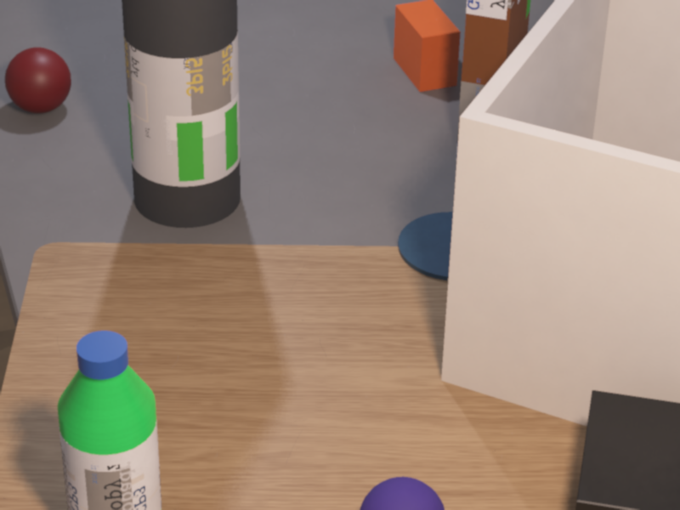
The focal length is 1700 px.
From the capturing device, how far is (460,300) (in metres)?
1.168

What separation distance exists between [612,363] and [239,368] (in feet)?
0.882

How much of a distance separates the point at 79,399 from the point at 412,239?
1.359 ft

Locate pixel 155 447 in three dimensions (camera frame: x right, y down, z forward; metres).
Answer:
(-0.113, 0.119, 1.046)

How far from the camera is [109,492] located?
1.034 meters

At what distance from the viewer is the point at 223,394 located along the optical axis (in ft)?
3.931

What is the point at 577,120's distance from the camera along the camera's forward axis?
1330 millimetres

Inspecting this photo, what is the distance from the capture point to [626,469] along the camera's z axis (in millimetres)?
1037

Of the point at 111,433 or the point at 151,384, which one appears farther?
the point at 151,384

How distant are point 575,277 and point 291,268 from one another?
0.931ft

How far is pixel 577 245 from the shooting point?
1100 millimetres

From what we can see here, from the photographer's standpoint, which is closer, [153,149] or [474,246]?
[474,246]

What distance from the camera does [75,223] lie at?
1368 millimetres

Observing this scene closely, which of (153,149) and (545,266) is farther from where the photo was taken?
(153,149)

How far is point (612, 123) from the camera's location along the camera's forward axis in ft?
4.528

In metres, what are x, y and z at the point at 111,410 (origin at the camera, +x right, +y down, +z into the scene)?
(-0.135, 0.093, 1.007)

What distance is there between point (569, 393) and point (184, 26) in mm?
392
